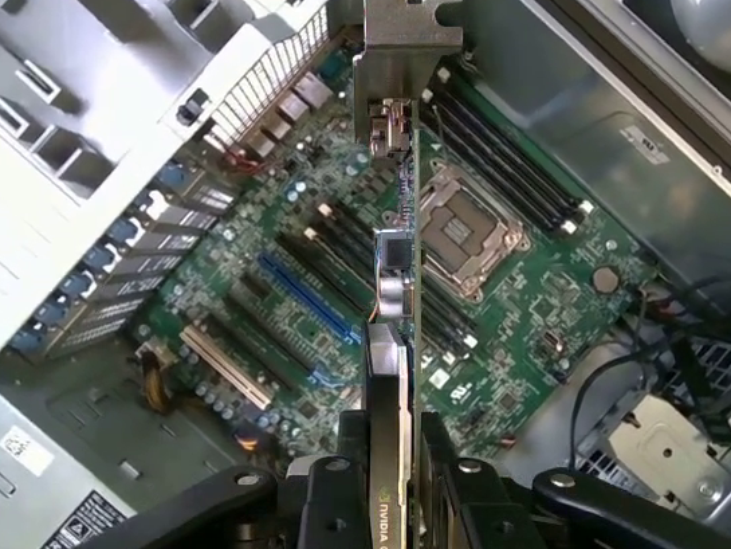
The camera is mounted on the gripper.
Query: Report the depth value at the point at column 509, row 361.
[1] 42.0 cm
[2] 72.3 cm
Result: [1] 42.0 cm
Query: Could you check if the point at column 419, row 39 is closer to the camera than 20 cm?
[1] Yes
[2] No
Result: [1] Yes
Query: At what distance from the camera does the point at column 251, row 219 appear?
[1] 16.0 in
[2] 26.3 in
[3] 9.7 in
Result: [1] 16.0 in
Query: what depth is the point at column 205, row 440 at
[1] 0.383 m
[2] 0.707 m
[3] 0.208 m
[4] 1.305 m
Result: [1] 0.383 m
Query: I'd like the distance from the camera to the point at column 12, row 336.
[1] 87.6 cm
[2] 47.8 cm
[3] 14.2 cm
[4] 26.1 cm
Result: [4] 26.1 cm
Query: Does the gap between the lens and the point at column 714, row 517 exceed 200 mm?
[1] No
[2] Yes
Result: [2] Yes
